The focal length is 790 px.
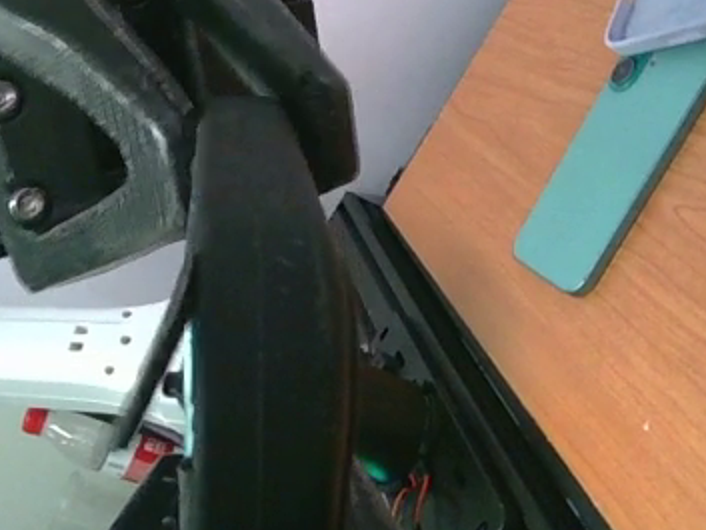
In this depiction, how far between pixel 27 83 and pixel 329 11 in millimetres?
553

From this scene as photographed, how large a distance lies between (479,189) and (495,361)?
0.13m

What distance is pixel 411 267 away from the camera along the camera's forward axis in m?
0.59

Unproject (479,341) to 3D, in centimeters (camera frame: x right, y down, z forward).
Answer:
(7.1, 4.3, 47.2)

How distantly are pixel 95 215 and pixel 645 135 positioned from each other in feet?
1.12

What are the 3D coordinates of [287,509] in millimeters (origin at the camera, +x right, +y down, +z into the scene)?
(-5, 19, 62)

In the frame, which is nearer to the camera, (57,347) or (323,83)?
(323,83)

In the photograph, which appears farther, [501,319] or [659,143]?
[501,319]

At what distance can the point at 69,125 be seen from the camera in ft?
0.46

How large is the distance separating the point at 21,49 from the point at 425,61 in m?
0.60

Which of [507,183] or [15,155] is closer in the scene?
[15,155]

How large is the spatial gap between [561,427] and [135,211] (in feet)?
1.05

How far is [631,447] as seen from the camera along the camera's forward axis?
0.35 m

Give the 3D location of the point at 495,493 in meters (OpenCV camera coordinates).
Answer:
(0.066, 0.109, 0.394)

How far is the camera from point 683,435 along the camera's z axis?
33.2 centimetres

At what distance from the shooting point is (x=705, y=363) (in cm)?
33.6

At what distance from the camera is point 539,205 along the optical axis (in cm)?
45.9

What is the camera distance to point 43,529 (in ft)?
3.15

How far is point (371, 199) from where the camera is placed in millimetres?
731

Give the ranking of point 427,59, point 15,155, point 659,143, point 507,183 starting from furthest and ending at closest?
point 427,59 > point 507,183 > point 659,143 > point 15,155

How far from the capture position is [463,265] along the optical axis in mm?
517

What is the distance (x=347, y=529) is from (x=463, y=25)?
0.66 meters

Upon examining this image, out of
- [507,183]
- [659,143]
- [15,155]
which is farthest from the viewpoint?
[507,183]
